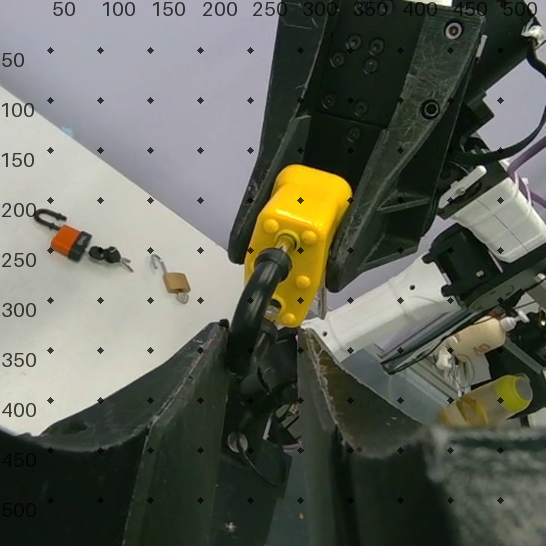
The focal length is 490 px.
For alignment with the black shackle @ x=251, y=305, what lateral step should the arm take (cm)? 0.2 to the left
